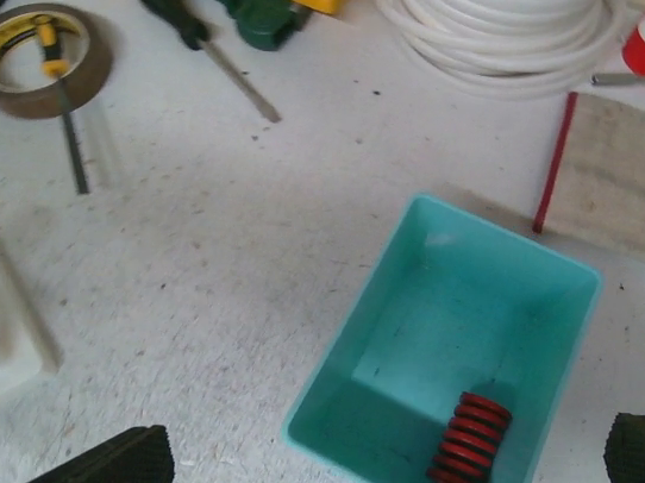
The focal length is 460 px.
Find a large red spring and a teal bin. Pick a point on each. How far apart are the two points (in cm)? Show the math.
Large red spring: pixel (463, 463), depth ≈ 23.8 cm
Teal bin: pixel (468, 306), depth ≈ 29.8 cm
Gap across the image ≈ 8.0 cm
Depth gap = 29.8 - 23.8 = 6.0 cm
Distance = √(gap across the image² + depth gap²) = √(8.0² + 6.0²) = 10.0 cm
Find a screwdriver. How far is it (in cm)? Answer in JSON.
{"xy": [198, 38], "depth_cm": 36.2}
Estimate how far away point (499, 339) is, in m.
0.291
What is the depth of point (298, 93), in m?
0.359
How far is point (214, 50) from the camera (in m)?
0.367
